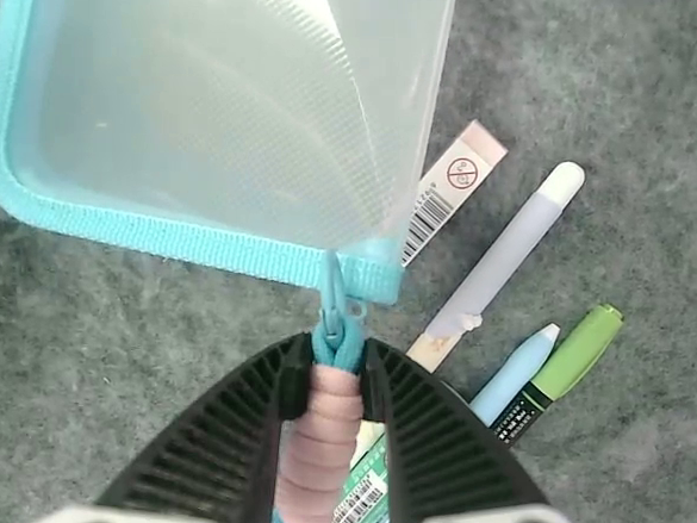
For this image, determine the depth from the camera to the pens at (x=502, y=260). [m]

Around 0.189 metres.

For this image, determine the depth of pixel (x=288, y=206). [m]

Around 0.181 metres.

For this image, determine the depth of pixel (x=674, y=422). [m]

Around 0.207 metres.

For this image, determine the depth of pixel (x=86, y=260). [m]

Around 0.197 metres.

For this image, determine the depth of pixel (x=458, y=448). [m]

Around 0.094 metres.

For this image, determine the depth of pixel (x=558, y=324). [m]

Around 0.201 metres.

